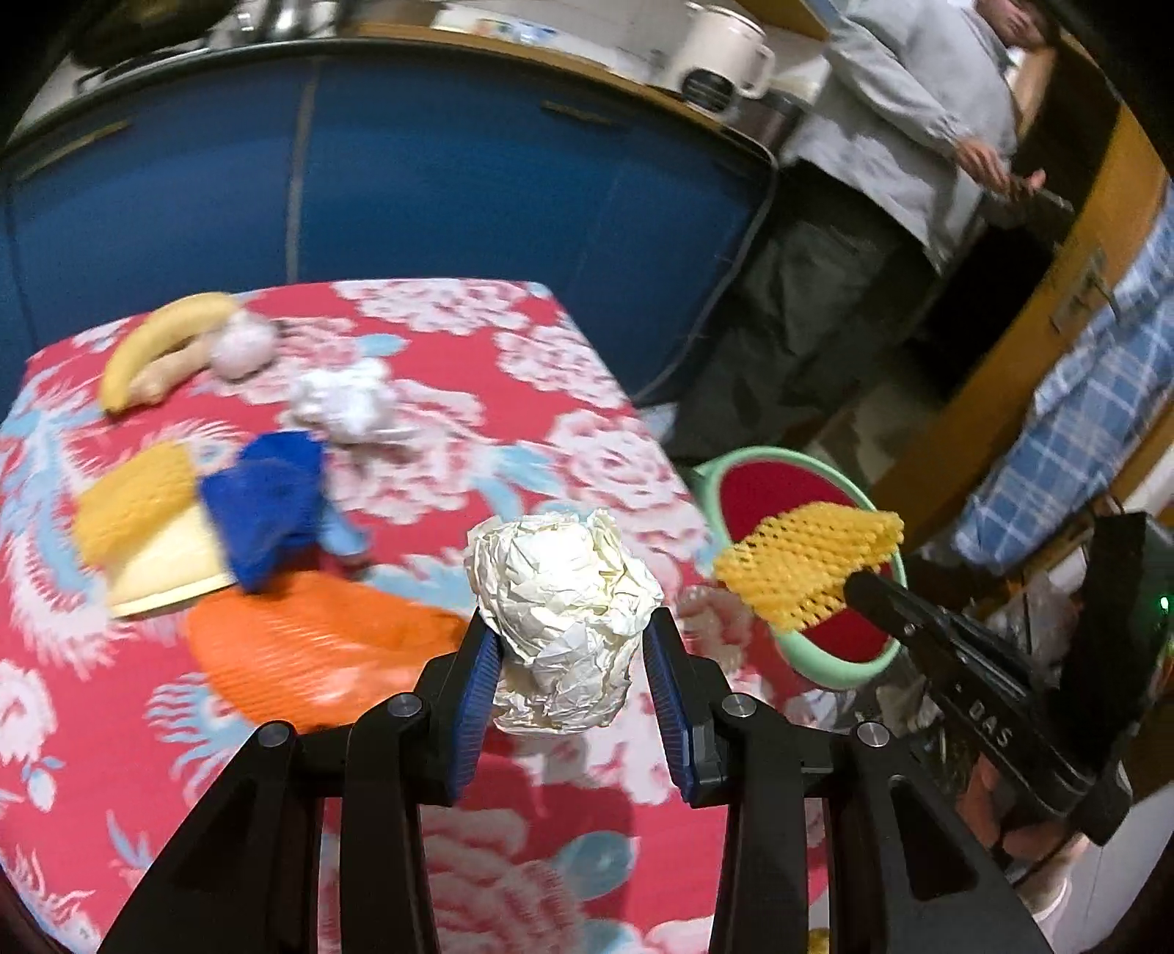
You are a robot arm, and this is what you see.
Does the blue cloth seen at 271,505 have to shift right or left so it's in the horizontal middle of the photo?
Answer:
right
Is the crumpled cream paper ball too wide to fit in a gripper that opens to 8 centimetres? Write 1 for yes and 0 for no.
Answer:
0
how far and which way, in camera directions (left/right, up/down, forward/back), is the crumpled cream paper ball seen at 561,608 from the blue cloth seen at 271,505? Answer in centimeters. Round it.
Answer:
right by 12, down by 2, back by 5
Relative to the white paper wad, is the crumpled cream paper ball up or down in the image?
Answer:
down
